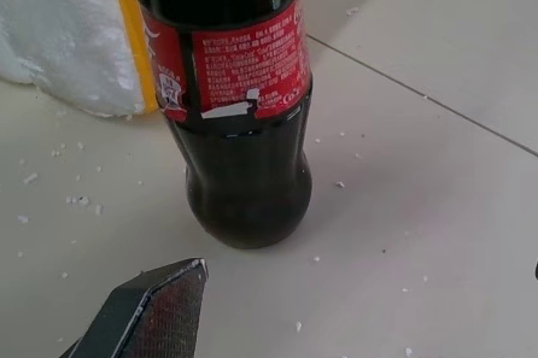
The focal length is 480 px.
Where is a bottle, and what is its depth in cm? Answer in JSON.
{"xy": [223, 19], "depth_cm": 13.4}
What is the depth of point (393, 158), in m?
0.264
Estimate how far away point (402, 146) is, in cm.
26.8
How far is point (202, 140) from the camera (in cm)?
16.7
